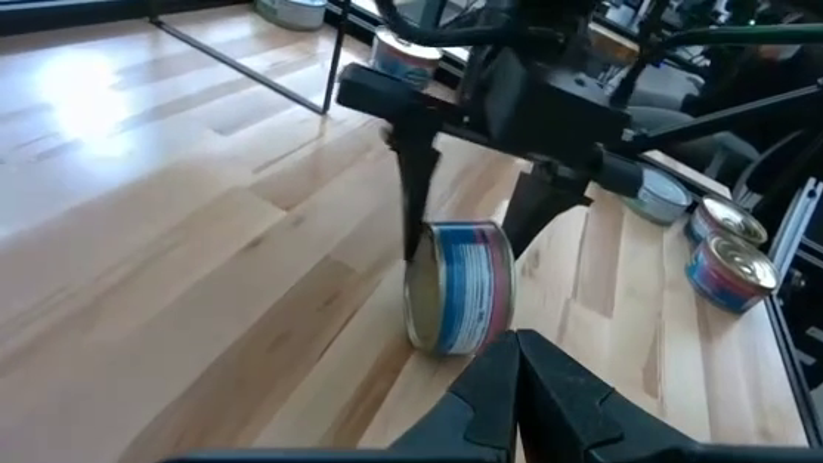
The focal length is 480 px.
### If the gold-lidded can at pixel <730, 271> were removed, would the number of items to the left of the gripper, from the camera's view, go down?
no

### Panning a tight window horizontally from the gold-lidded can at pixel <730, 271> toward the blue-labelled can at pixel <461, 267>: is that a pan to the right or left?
left

